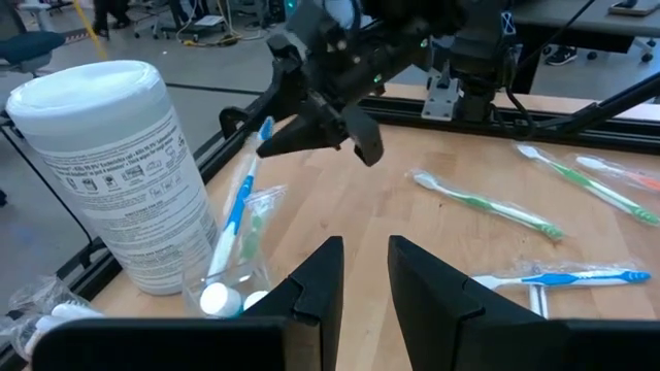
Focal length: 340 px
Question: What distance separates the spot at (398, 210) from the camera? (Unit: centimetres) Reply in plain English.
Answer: Looks like 42.7 centimeters.

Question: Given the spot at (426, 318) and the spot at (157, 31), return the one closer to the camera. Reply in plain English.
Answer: The spot at (426, 318) is nearer.

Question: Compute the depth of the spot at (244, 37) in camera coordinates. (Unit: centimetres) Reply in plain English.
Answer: Approximately 404.8 centimeters.

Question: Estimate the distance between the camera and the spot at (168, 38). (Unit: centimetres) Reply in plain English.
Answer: Maybe 429.2 centimeters.

